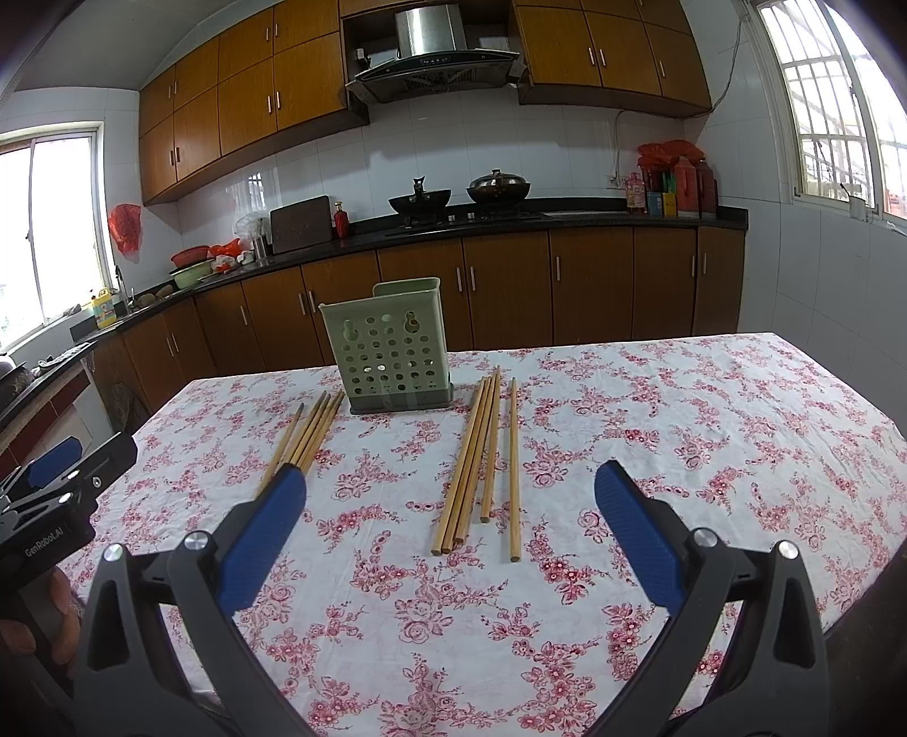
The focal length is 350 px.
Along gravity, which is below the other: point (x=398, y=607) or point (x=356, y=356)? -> point (x=398, y=607)
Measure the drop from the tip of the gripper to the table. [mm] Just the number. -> 133
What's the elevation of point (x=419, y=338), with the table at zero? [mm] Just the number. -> 90
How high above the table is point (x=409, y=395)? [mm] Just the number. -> 19
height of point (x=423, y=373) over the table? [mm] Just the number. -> 45
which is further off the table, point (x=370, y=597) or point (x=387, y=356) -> point (x=387, y=356)
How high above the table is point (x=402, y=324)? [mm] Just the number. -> 109
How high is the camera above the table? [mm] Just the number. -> 222
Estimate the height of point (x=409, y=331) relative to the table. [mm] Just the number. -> 99
